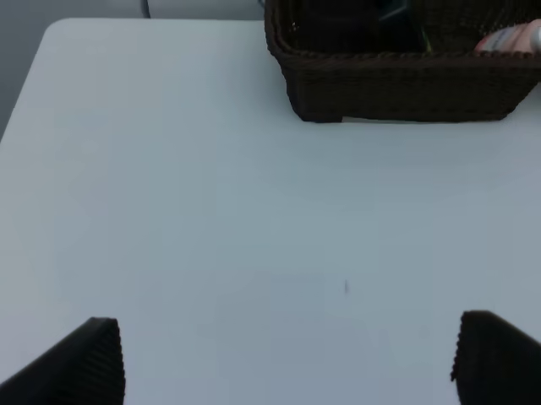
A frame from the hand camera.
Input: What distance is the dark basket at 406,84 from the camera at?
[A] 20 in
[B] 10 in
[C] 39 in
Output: A
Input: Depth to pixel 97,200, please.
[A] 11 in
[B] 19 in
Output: B
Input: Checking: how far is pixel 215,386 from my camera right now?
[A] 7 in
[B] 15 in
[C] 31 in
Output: B
